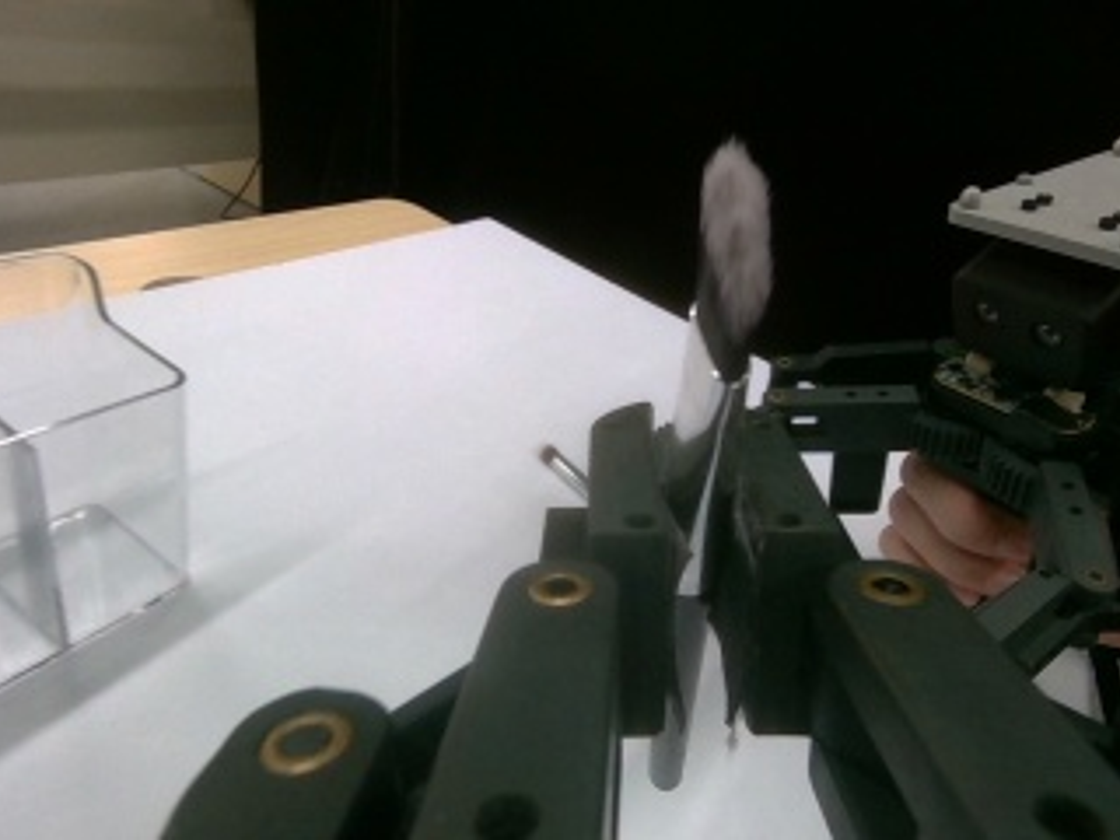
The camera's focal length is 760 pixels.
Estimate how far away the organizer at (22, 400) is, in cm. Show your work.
Actual size ~ 12.2 cm
Opposite edges: (26, 257), (26, 673)
Apparent size = 673 - 257 = 416 px
Depth = focal length * actual size / apparent size = 760 * 12.2 / 416 = 22.3 cm
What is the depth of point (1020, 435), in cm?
21.7
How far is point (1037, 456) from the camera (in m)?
0.215
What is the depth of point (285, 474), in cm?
32.1
